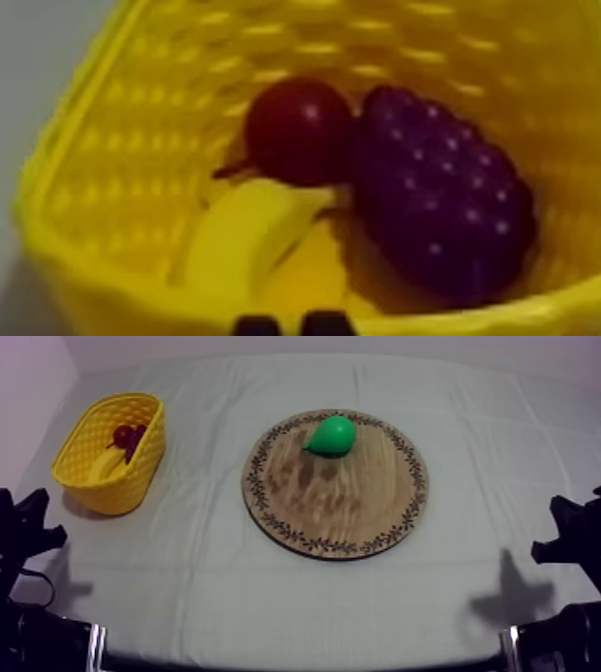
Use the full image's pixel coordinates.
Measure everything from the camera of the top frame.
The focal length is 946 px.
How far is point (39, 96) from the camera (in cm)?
50.2
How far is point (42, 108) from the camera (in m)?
0.493
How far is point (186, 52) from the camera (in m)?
0.393
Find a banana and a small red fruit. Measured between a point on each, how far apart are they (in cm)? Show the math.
Banana: pixel (254, 244), depth ≈ 36.5 cm
Small red fruit: pixel (300, 130), depth ≈ 39.4 cm
Difference in the image plane ≈ 4.8 cm
Depth difference = 39.4 - 36.5 = 2.9 cm
Total distance = sqrt(difference in the image plane^2 + depth difference^2) = sqrt(4.8^2 + 2.9^2) = 5.6 cm
